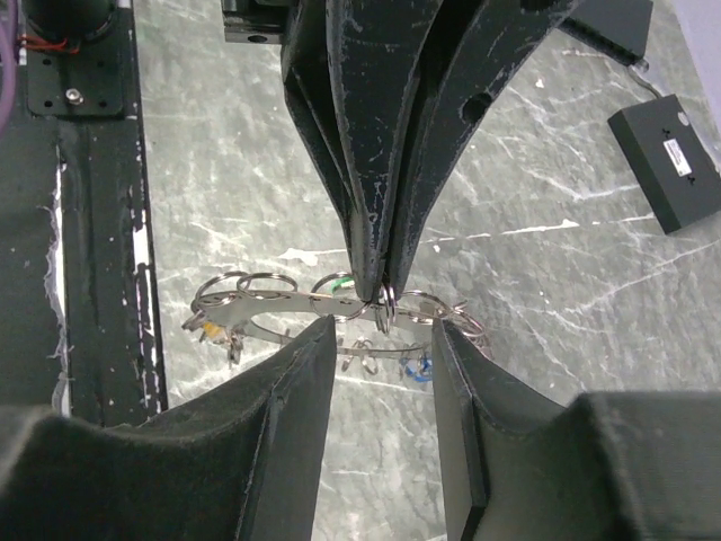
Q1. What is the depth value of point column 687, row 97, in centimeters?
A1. 62.0 cm

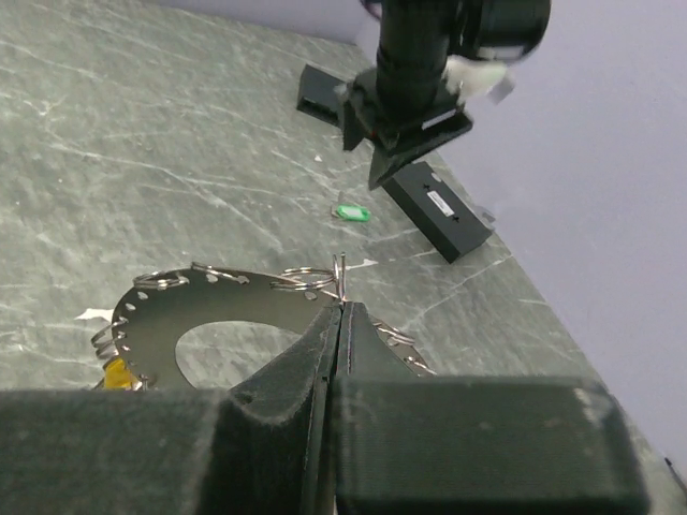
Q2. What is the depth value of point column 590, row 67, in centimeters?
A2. 62.2 cm

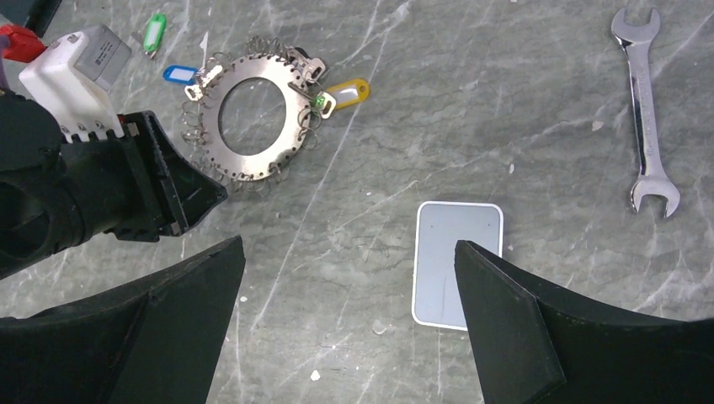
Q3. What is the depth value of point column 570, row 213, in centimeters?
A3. 29.9 cm

